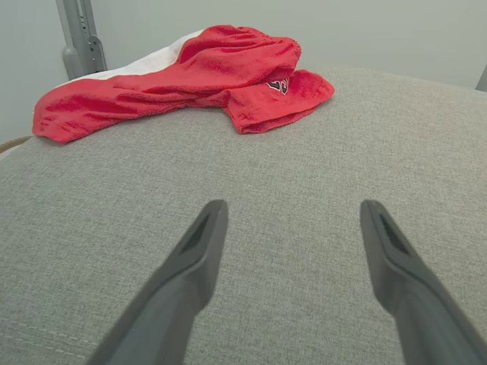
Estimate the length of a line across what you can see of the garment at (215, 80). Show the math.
Real size ≈ 27.8 cm
Edges: (54, 88), (318, 75)
Size in the image = √((318 − 54)² + (88 − 75)²) = 264 px
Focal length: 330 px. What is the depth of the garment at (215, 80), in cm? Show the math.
Depth = focal length × real size / size in the image = 330 × 27.8 / 264 = 34.8 cm
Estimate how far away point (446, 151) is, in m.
0.313
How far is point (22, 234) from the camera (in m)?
0.211
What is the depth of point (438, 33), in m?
0.727
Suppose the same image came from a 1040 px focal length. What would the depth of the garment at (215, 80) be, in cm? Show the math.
Depth = focal length × real size / size in the image = 1040 × 27.8 / 264 = 109.5 cm
